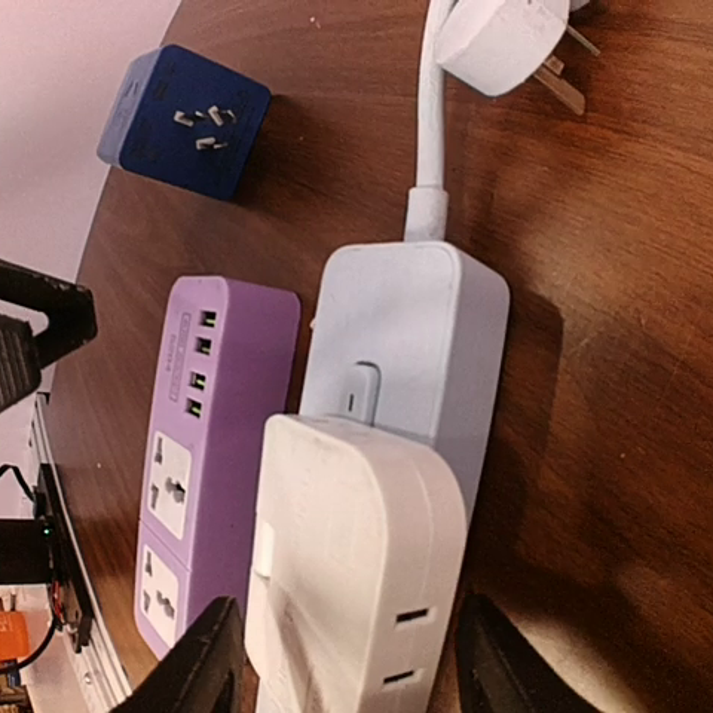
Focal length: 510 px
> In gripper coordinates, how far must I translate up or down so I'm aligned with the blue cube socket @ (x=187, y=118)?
up 10.2 cm
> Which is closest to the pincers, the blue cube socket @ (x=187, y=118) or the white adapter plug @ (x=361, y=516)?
the white adapter plug
